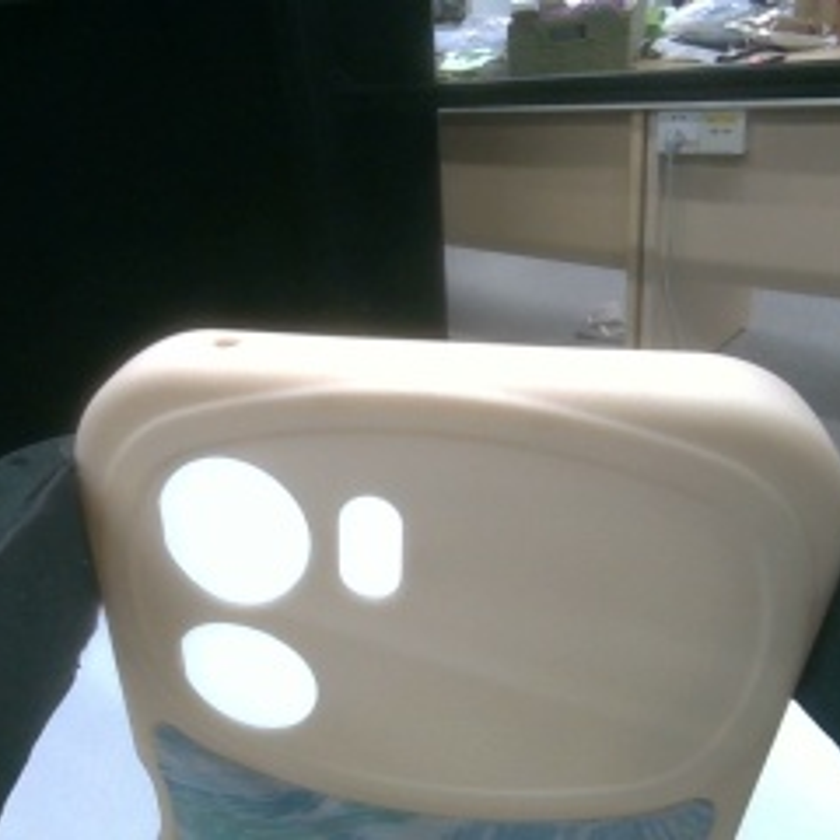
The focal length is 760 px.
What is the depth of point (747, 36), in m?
1.505
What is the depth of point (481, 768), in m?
0.081
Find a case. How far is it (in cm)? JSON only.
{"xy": [512, 526], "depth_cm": 7.1}
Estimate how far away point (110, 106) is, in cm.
121.5
